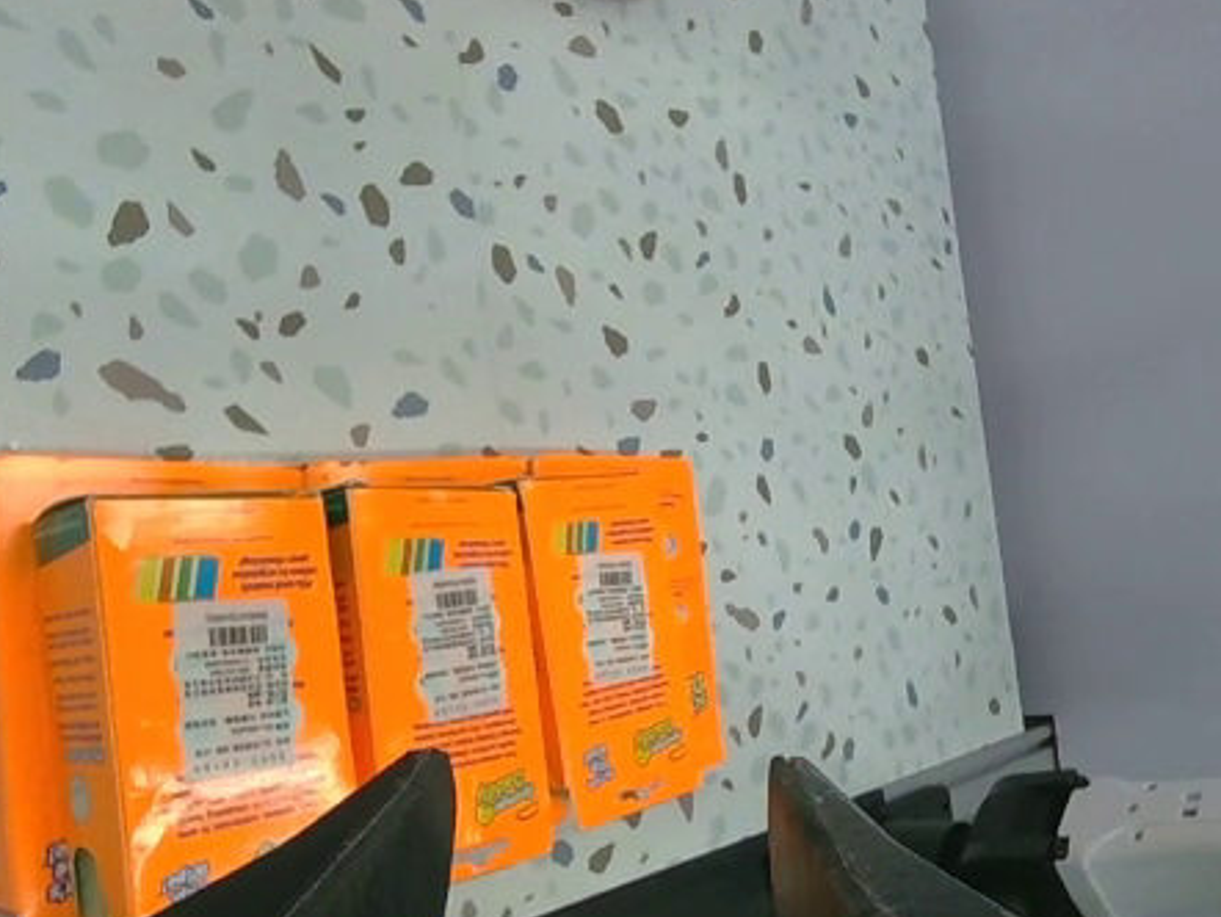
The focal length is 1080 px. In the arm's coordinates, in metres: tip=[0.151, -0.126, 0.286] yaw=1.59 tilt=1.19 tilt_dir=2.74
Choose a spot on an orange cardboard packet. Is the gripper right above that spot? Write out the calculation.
Orange cardboard packet: pixel (186, 603)
Where the gripper would land: (84, 768)
Gap right in the picture ≈ 0.018 m
Gap up in the picture ≈ 0.046 m
Picture right, in the arm's axes = (cos(yaw), sin(yaw)) = (cos(1.59), sin(1.59)) = (-0.019, 1.000)
Picture up, in the arm's axes = (-sin(yaw), cos(yaw)) = (-1.000, -0.019)
Move = gap right × picture right + gap up × picture up = 0.018 × (-0.019, 1.000) + 0.046 × (-1.000, -0.019) = (-0.046, 0.017) m
New position = tip + move = (0.151, -0.126) + (-0.046, 0.017) = (0.105, -0.109) m
Length of the move = √((-0.046)² + 0.017²) = 0.049 m
Lined up (within 0.02 m)? 0.049 ≥ 0.02, so no
